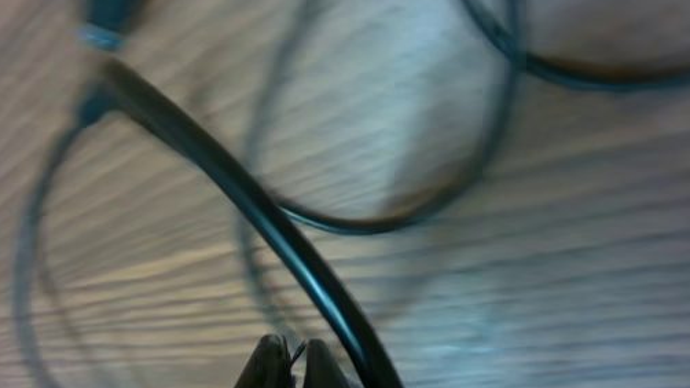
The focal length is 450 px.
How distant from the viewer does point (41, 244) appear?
8.21 inches

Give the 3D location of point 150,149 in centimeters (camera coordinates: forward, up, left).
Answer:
(16.8, 1.8, 7.6)

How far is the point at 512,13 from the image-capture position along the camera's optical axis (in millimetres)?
119

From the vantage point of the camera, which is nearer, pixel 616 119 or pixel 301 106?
pixel 616 119

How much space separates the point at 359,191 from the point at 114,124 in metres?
0.102

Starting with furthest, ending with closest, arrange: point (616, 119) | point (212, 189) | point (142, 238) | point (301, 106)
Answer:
point (142, 238) > point (212, 189) > point (301, 106) > point (616, 119)

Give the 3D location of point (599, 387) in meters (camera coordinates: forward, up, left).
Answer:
(0.148, -0.061, -0.080)

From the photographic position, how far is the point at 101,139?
17.4 cm

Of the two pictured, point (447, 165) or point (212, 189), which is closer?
point (447, 165)

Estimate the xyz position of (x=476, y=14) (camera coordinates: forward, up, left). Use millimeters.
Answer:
(121, 47, -34)

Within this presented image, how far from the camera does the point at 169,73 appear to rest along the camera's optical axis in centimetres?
15.4

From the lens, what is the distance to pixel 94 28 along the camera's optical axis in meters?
0.146

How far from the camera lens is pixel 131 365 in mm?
220

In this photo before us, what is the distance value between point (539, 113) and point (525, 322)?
2.64 inches

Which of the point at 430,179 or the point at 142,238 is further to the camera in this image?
the point at 142,238

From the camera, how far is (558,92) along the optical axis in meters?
0.122

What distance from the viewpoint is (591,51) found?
0.384 feet

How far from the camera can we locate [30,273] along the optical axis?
219mm

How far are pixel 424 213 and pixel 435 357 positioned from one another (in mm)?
55

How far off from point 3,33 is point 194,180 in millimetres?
103

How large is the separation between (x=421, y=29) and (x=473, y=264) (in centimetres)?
7.4

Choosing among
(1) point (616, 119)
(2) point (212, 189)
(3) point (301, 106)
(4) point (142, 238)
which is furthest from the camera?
(4) point (142, 238)
